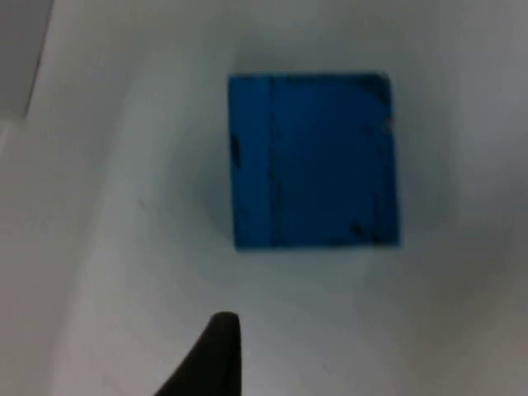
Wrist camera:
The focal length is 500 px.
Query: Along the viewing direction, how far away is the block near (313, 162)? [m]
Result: 0.156 m
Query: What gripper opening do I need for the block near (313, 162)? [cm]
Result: 5.1 cm
